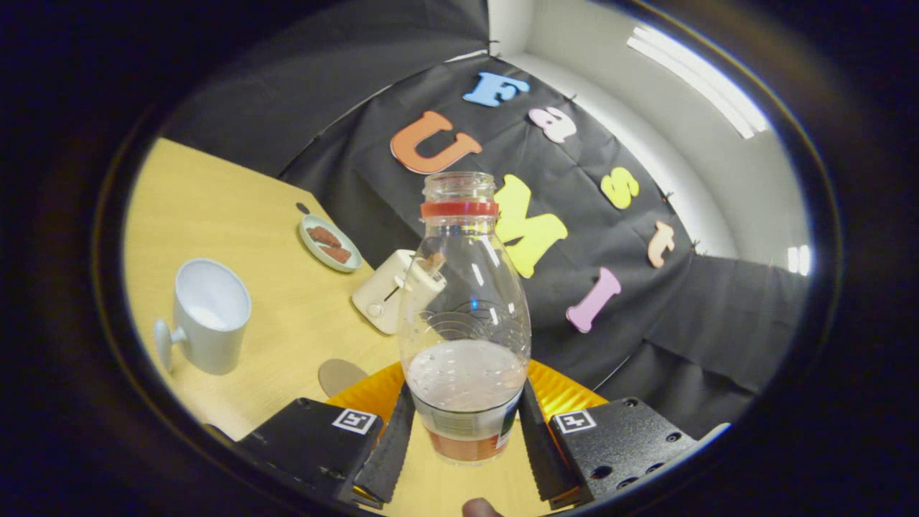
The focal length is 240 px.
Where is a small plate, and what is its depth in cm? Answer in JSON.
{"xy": [311, 221], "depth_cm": 56.4}
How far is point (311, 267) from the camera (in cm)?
44.6
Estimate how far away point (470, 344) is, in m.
0.09
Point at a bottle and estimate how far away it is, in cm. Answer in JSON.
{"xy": [464, 313], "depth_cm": 8.8}
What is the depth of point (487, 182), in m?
0.09
